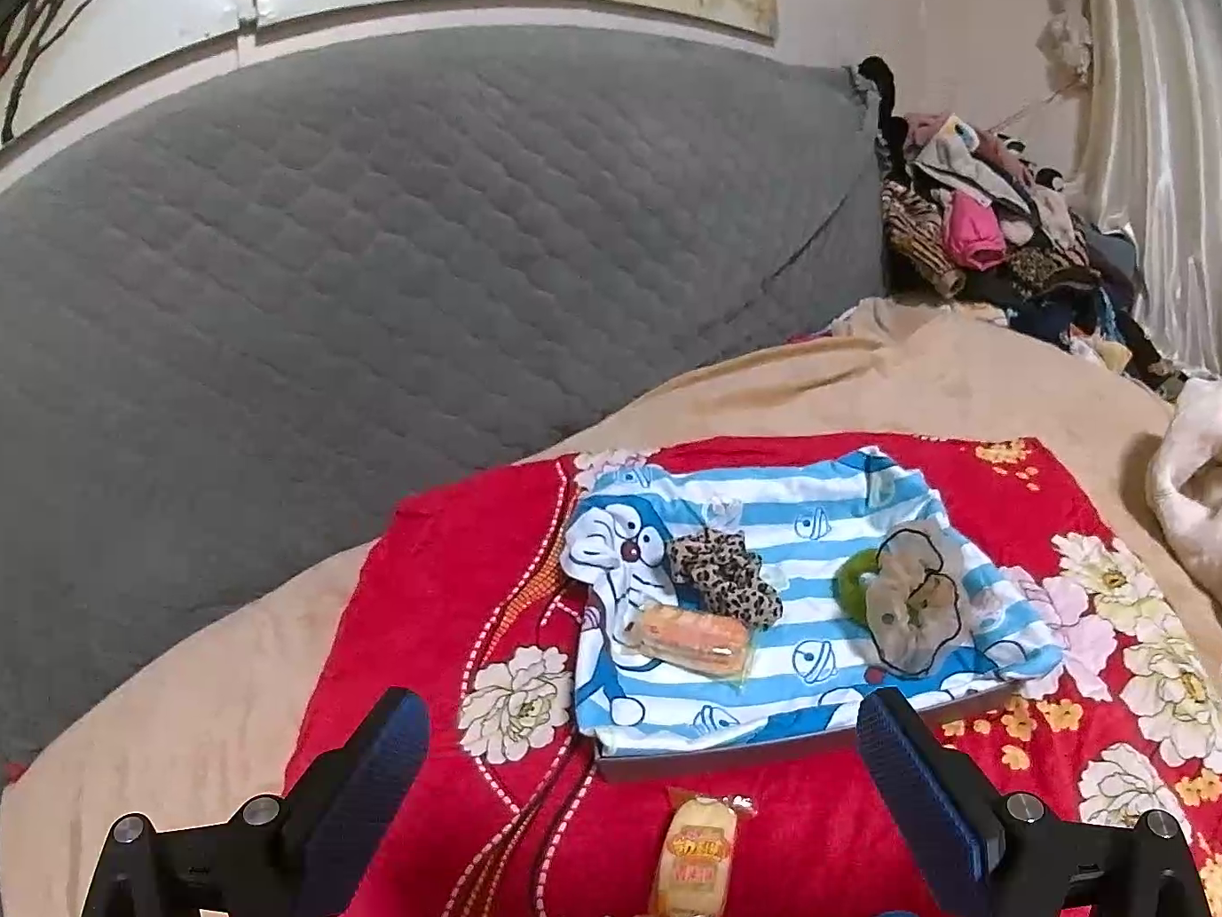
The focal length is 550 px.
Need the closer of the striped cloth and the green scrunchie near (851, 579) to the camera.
The green scrunchie.
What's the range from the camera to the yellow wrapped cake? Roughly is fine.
Roughly 27 cm from the viewpoint.
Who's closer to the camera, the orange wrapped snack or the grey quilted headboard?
Going with the orange wrapped snack.
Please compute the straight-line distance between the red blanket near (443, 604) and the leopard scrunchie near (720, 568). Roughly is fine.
Looks like 24 cm.
